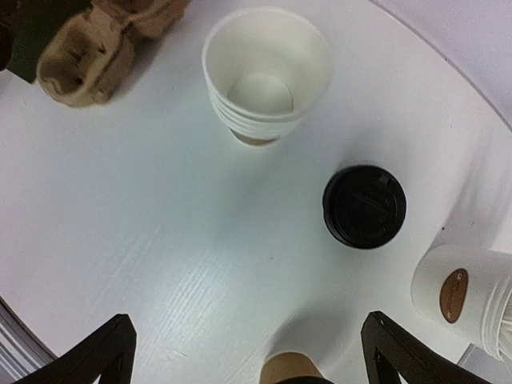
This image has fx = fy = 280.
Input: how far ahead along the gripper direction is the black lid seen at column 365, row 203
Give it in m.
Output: Approx. 0.169 m.
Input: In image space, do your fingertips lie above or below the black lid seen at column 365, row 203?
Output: Below.
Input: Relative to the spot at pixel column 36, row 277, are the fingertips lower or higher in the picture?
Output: Lower.
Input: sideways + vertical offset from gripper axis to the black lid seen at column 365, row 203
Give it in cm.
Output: Right 11.9 cm, down 3.9 cm.
